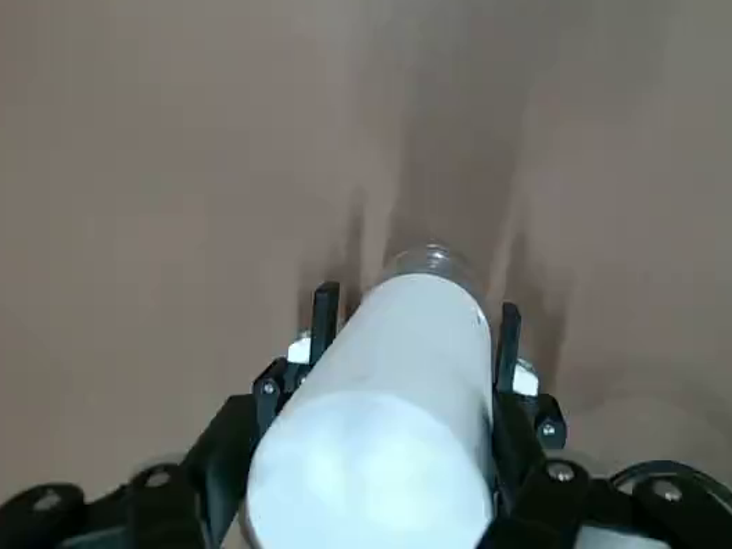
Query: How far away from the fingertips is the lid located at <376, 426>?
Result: 4.0 cm
